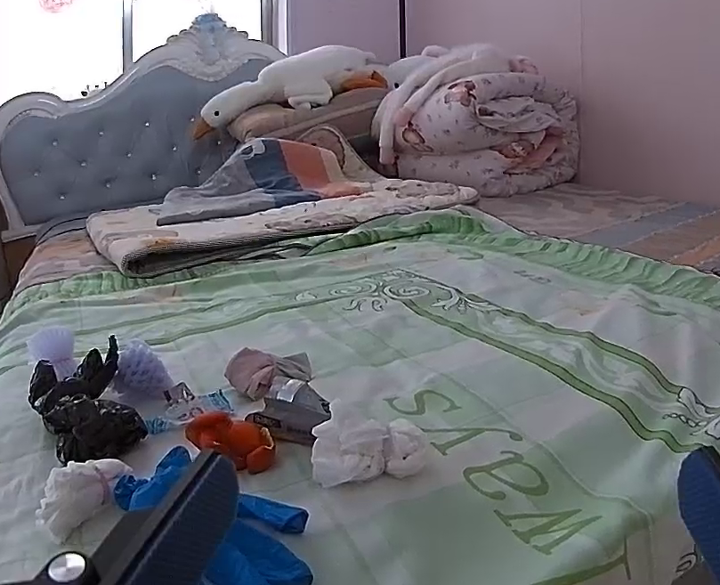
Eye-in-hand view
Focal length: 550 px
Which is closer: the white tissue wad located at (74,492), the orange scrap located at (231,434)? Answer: white tissue wad
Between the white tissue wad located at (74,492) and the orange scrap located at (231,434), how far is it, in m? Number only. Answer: 0.13
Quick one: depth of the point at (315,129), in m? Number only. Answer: 1.86
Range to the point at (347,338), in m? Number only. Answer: 0.63
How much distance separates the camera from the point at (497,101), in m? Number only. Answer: 1.59
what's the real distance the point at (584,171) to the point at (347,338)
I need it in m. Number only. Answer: 1.56
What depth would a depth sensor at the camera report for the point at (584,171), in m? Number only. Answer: 1.86
